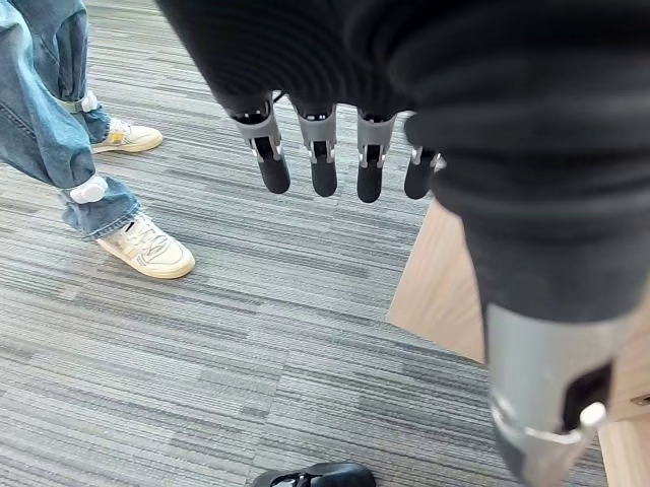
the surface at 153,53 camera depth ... 1230 mm.
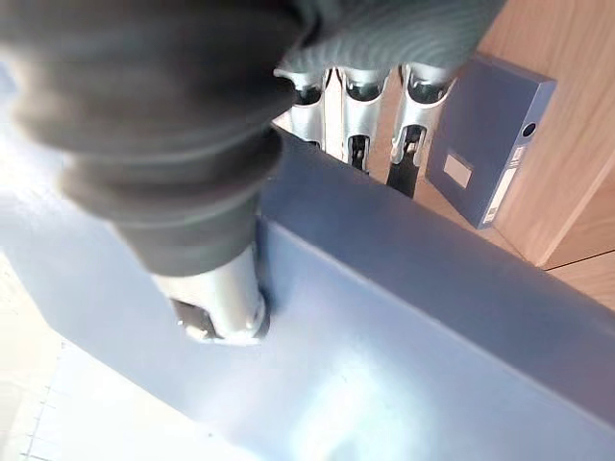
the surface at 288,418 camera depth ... 151 mm.
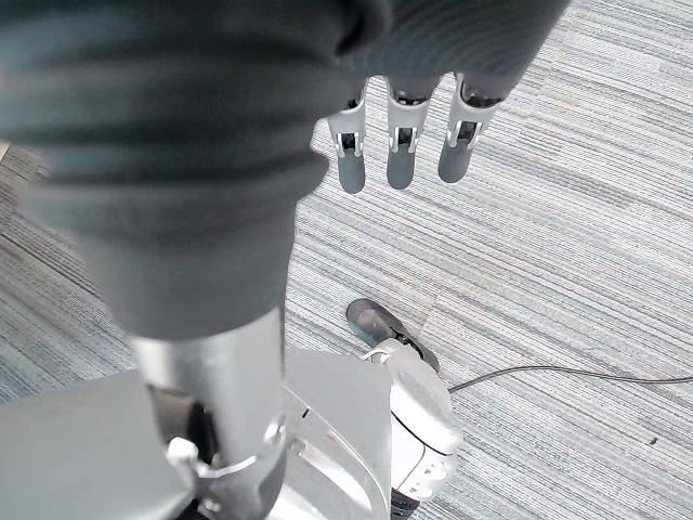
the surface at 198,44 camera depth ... 54 mm.
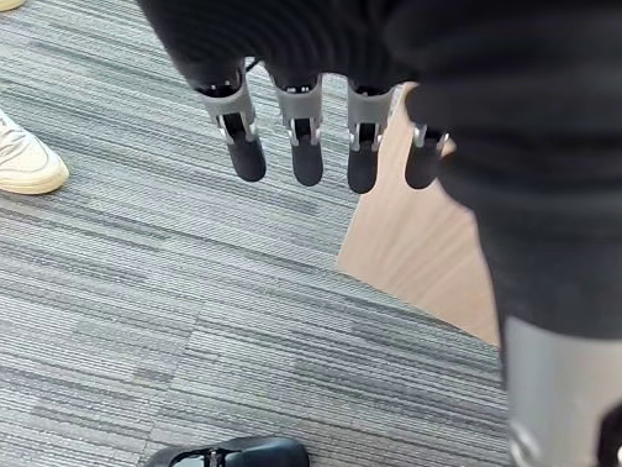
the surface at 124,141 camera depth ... 642 mm.
